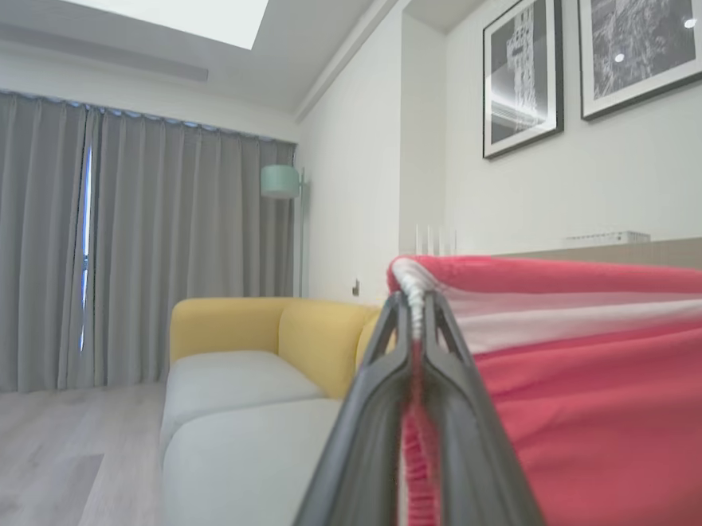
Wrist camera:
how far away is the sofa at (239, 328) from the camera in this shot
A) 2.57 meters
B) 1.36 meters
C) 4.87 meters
A)
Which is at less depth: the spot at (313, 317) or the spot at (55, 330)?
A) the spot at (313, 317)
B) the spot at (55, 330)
A)
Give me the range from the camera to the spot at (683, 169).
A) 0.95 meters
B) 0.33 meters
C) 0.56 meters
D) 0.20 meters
A)
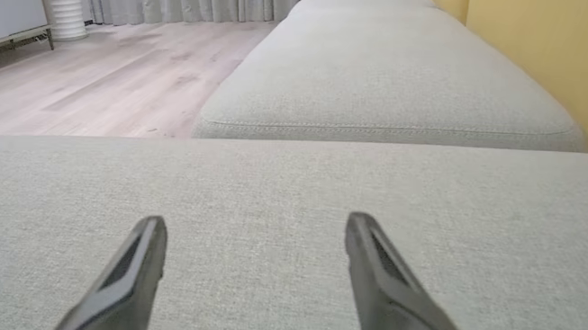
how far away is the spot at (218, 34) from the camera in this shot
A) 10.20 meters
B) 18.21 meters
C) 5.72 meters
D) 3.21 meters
D)
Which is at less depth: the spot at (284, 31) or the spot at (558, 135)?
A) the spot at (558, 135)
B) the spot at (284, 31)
A)
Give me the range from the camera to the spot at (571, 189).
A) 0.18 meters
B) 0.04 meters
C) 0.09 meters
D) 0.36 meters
D)
